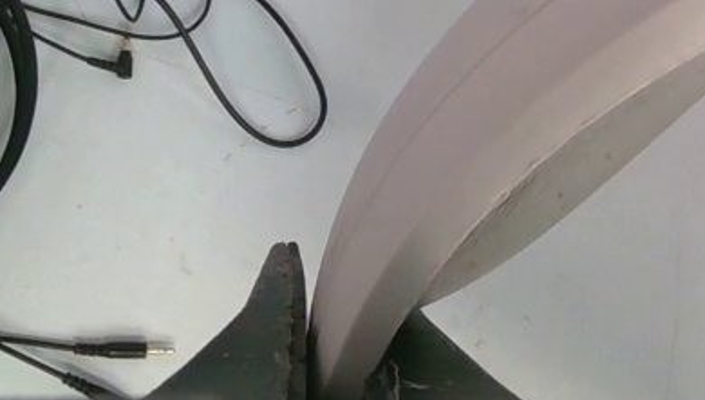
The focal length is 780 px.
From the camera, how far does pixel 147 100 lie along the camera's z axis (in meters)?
0.403

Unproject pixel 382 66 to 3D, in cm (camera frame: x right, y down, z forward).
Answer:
(1.8, -8.0, 45.9)

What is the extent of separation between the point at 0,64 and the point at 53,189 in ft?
0.215

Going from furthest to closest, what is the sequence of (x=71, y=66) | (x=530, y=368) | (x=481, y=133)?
(x=530, y=368) → (x=71, y=66) → (x=481, y=133)

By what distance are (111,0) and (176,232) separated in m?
0.125

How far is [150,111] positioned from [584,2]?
347 mm

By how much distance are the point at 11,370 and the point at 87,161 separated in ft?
0.344

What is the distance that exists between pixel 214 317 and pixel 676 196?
1.091 feet

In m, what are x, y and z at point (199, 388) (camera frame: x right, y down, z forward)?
(-0.016, 0.020, 0.083)

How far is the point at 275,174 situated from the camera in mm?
427

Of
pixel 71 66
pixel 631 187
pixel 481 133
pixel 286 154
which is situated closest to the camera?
pixel 481 133

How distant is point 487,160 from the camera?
0.081 metres

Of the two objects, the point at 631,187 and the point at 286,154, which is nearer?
the point at 286,154

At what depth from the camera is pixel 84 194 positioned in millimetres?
387

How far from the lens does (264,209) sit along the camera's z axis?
423mm

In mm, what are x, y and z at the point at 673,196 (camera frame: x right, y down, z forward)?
(222, -3, 538)

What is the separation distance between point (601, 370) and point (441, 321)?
0.393 ft

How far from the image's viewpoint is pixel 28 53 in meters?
0.361

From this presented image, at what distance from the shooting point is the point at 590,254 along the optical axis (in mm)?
505

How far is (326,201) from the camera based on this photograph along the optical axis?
437 millimetres

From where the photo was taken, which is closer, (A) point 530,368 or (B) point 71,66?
(B) point 71,66

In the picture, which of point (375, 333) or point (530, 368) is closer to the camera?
point (375, 333)

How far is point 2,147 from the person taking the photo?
372 millimetres
